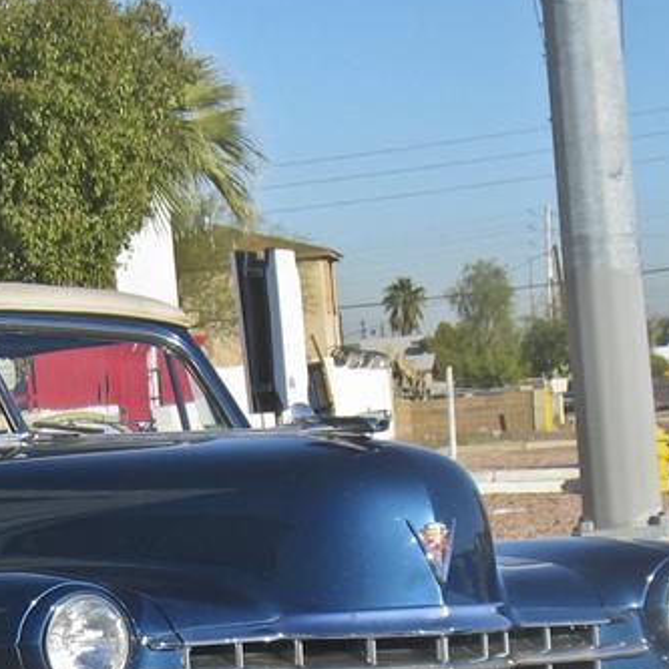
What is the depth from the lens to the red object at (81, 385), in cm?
639.8
